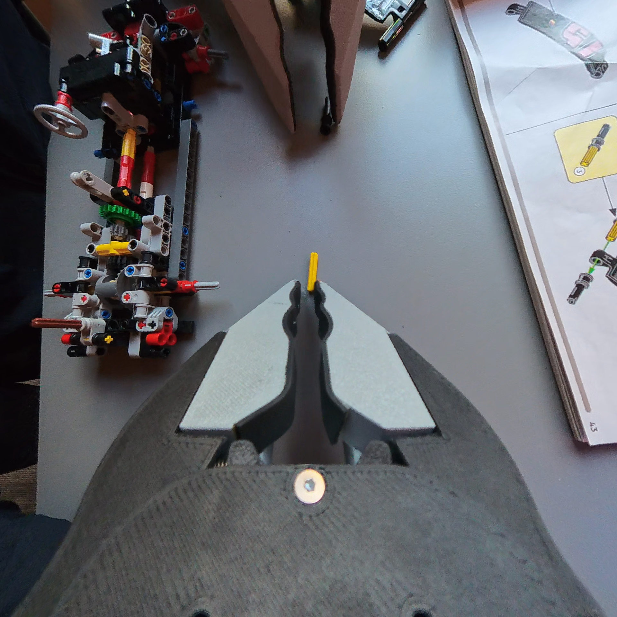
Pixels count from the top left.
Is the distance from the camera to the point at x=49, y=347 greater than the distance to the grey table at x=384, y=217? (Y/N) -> Y.
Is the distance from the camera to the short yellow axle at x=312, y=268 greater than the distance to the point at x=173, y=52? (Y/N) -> N.
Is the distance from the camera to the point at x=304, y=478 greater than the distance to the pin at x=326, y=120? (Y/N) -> N.
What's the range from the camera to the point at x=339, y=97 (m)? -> 0.150 m.
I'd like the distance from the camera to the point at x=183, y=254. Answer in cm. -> 17.3 cm.
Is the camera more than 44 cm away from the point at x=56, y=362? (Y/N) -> N.
